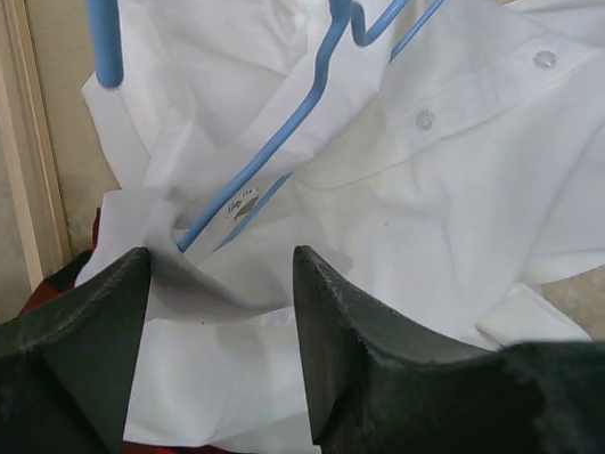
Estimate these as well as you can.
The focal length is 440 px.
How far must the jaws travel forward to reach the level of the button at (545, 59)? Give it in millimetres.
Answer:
148 millimetres forward.
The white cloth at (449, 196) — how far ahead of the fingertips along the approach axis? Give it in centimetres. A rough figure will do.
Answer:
8 centimetres in the pointing direction.
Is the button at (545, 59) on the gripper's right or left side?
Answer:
My answer: right.
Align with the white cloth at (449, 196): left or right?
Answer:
Right.
